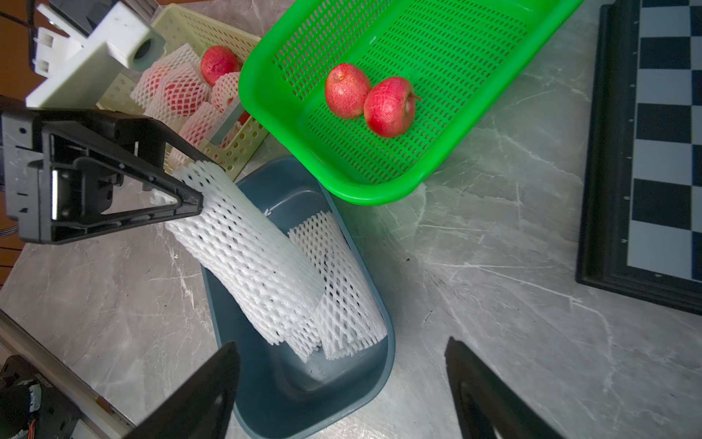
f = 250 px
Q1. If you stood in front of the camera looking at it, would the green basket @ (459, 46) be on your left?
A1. yes

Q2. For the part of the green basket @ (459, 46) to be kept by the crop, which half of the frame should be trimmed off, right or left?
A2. left

